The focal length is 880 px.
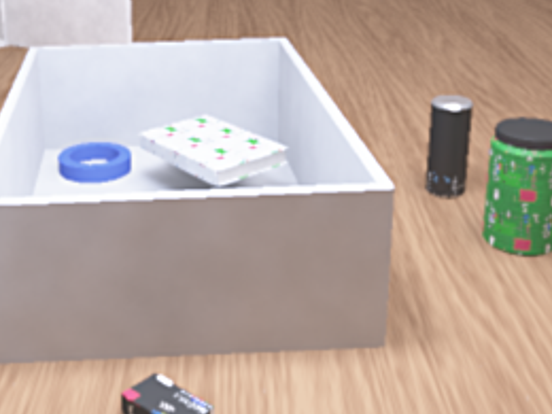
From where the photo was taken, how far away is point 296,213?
83.2 cm

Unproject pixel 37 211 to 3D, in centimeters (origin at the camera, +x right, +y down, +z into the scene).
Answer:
(-21.8, 0.5, 79.1)

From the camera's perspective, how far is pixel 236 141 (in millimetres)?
1206

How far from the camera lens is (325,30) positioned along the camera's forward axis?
7.095 ft

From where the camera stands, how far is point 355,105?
5.314 feet

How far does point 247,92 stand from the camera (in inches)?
54.74

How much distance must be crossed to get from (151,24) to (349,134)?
1.38 metres

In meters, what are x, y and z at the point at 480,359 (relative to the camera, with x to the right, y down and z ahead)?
(0.193, 0.144, 0.895)

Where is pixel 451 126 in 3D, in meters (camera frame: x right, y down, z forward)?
(0.228, -0.108, 1.195)

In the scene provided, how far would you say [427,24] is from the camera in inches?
87.63

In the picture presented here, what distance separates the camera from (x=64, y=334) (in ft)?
2.78

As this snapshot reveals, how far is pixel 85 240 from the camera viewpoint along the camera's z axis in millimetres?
811

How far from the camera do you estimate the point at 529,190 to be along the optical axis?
1.05 m
